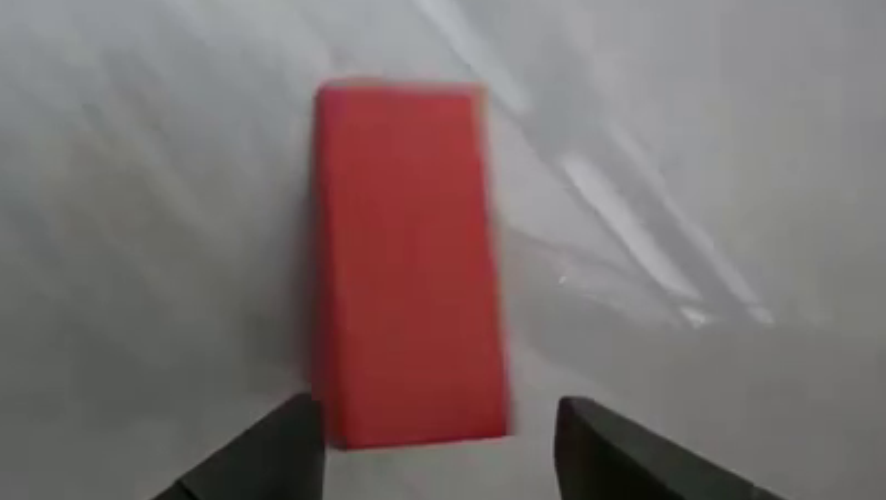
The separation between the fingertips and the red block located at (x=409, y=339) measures 14 mm.
